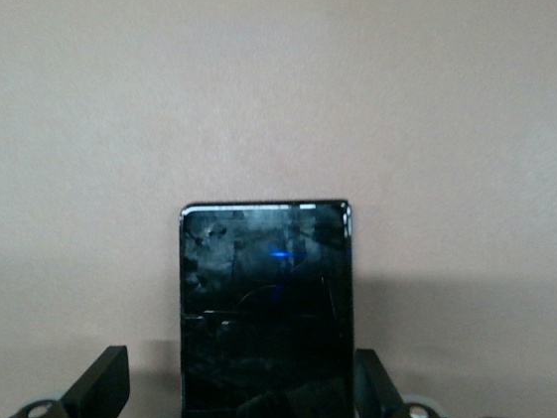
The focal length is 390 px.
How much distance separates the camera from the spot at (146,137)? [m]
~0.173 metres
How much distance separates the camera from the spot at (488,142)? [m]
~0.170 metres
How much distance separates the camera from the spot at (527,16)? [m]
~0.172 metres
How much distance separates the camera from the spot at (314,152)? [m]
~0.171 metres
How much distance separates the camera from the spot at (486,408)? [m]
~0.165 metres
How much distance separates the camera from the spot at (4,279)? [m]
~0.171 metres
